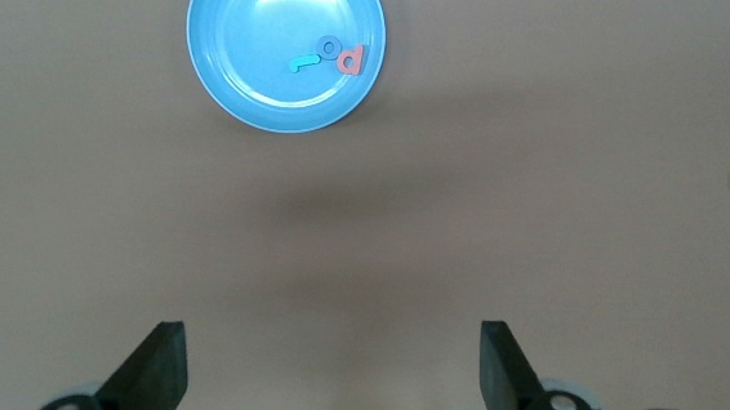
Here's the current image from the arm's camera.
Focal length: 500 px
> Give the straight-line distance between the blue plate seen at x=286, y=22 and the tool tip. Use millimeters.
405 millimetres.
